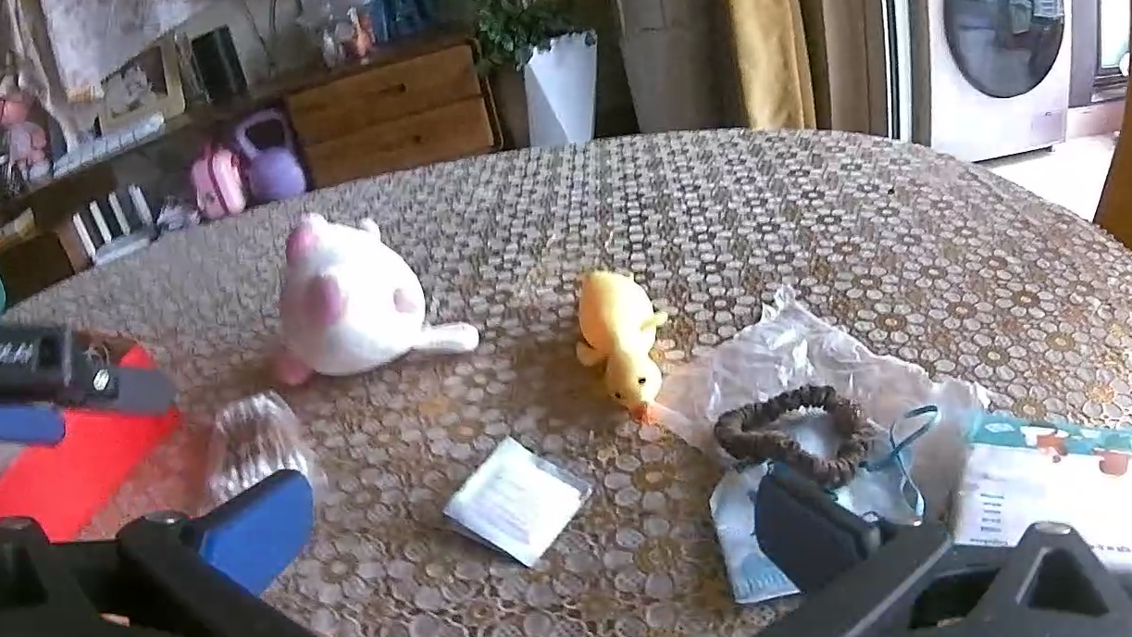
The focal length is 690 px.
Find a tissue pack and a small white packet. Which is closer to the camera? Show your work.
Tissue pack: pixel (1080, 502), depth ≈ 19.9 cm
Small white packet: pixel (520, 502), depth ≈ 29.6 cm
Comparison: 19.9 < 29.6
Answer: tissue pack
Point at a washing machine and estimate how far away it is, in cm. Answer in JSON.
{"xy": [997, 20], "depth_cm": 139.5}
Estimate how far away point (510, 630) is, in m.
0.252
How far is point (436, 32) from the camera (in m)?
1.766
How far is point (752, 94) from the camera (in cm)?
151.9
